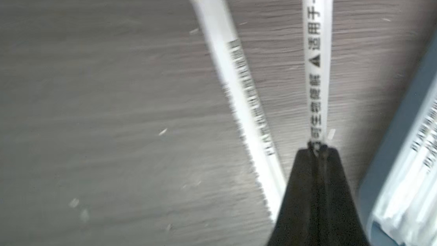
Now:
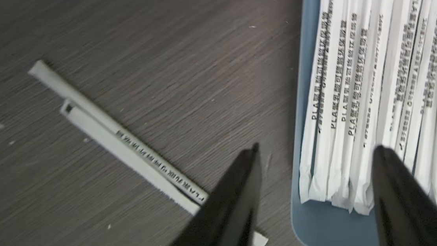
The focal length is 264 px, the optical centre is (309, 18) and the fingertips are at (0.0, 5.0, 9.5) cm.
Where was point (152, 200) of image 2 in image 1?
[221, 128]
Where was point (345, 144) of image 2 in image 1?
[419, 172]
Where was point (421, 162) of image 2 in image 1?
out of view
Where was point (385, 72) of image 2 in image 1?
out of view
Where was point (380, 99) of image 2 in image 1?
out of view
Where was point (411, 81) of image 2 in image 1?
out of view
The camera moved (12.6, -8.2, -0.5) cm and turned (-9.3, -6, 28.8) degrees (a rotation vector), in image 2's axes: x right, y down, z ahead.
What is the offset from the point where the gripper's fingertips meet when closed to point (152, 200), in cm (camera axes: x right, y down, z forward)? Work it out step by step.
In image 1: (221, 128)
Lens distortion: small
Without the rotation = (221, 128) rotated by (9.3, 6, -28.8) degrees = (302, 100)
Parallax in x = 302 − 152 = 150 px
Pixels from centre = 302 − 309 = -7 px
Depth = (focal length × move right − pixels from centre × move ahead) / parallax = (264 × 12.6 − (-7) × (-0.5)) / 150 = (3326.4 − 3.5) / 150 = 3322.9 / 150 = 22.2 cm
Right of the camera ≈ -13.3 cm
Down from the camera ≈ 14.4 cm
Offset = (right, down, depth) − fingertips = (-13.3, 14.4, 22.2) − (0.0, 5.0, 9.5) = (-13.3, 9.4, 12.7) cm
Between the fingers? no
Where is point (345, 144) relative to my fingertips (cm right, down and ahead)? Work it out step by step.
In image 1: (419, 172)
Lens distortion: small
Without the rotation = (419, 172) rotated by (9.3, 6, -28.8) degrees = (496, 52)
Parallax in x = 496 − 345 = 151 px
Pixels from centre = 496 − 309 = 187 px
Depth = (focal length × move right − pixels from centre × move ahead) / parallax = (264 × 12.6 − 187 × (-0.5)) / 151 = (3326.4 − (-93.5)) / 151 = 3419.9 / 151 = 22.6 cm
Right of the camera ≈ 3.0 cm
Down from the camera ≈ 10.1 cm
Offset = (right, down, depth) − fingertips = (3.0, 10.1, 22.6) − (0.0, 5.0, 9.5) = (3.0, 5.1, 13.1) cm
Between the fingers? no
